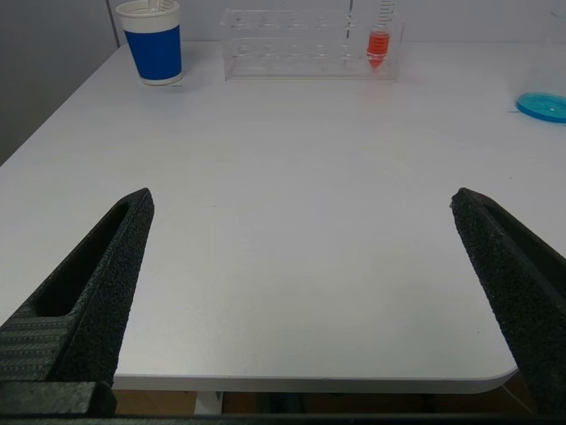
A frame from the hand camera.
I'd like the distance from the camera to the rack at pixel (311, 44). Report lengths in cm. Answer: 51.7 cm
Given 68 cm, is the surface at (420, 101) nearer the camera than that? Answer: yes
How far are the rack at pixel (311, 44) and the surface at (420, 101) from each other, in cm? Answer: 16.7 cm
